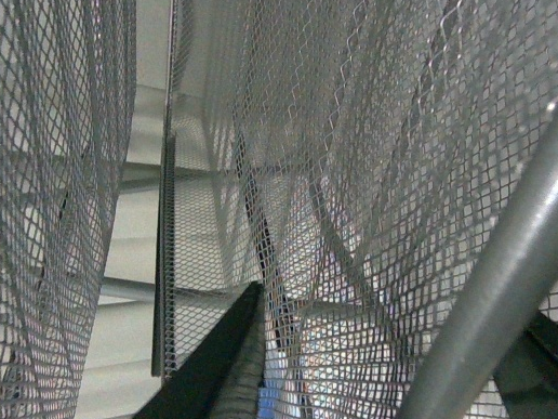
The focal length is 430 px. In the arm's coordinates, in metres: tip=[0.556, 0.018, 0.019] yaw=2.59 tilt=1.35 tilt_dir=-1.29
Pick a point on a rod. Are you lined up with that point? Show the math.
Rod: pixel (520, 217)
Going straight down, the gripper lands at: (348, 286)
Gap right in the picture ≈ 0.036 m
Gap up in the picture ≈ 0.013 m
Picture right, in the arm's axes = (cos(yaw), sin(yaw)) = (cos(2.59), sin(2.59)) = (-0.852, 0.524)
Picture up, in the arm's axes = (-sin(yaw), cos(yaw)) = (-0.524, -0.852)
Move = gap right × picture right + gap up × picture up = 0.036 × (-0.852, 0.524) + 0.013 × (-0.524, -0.852) = (-0.037, 0.008) m
New position = tip + move = (0.556, 0.018) + (-0.037, 0.008) = (0.519, 0.026) m
Length of the move = √((-0.037)² + 0.008²) = 0.038 m
Lined up (within 0.02 m)? 0.038 ≥ 0.02, so no
